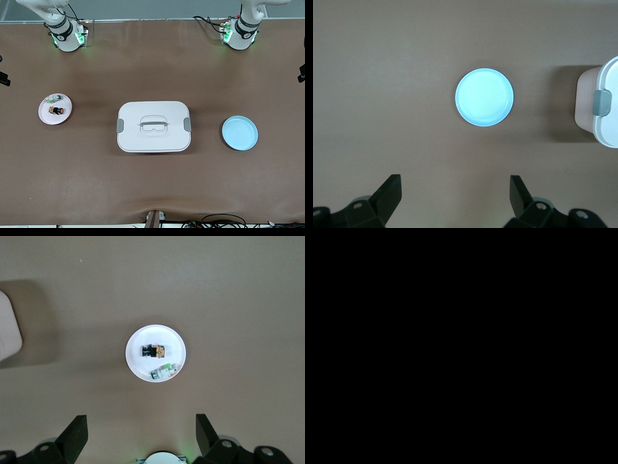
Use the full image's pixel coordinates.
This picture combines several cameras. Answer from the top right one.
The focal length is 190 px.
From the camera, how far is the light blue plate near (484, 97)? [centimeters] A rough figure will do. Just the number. 60
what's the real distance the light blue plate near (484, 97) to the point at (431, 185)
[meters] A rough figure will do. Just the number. 0.36
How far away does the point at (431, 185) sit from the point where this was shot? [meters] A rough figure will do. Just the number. 0.65
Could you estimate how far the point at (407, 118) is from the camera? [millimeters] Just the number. 619
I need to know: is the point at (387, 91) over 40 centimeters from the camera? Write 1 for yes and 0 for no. 1
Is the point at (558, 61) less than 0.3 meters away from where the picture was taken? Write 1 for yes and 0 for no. 0
